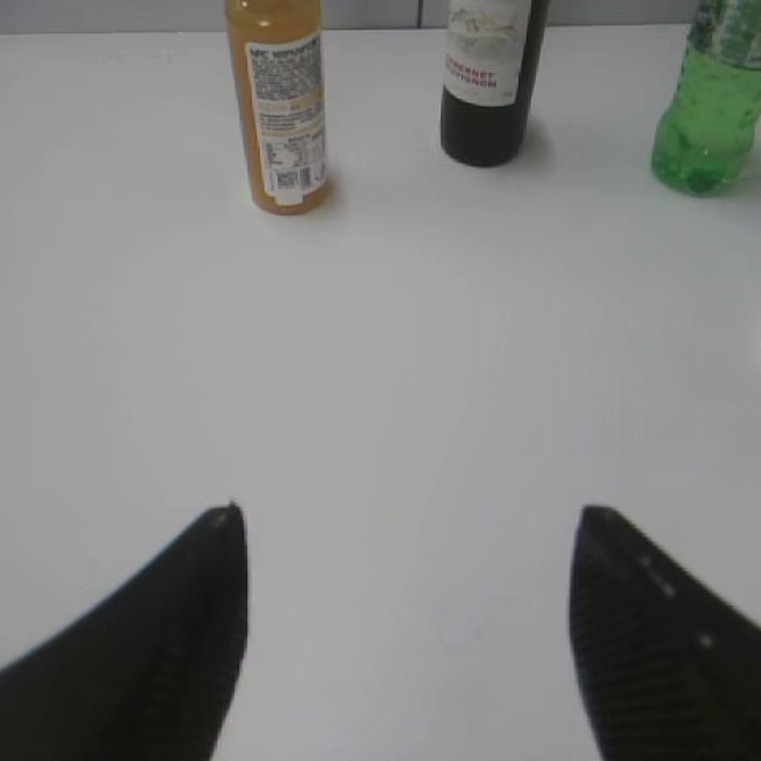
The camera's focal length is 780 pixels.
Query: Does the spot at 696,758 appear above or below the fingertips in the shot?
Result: below
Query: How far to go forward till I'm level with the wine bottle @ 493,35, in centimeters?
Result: 39.9
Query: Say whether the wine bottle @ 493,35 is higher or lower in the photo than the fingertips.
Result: higher
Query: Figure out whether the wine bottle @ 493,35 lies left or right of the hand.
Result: right
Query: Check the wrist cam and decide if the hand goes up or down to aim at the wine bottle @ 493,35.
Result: up
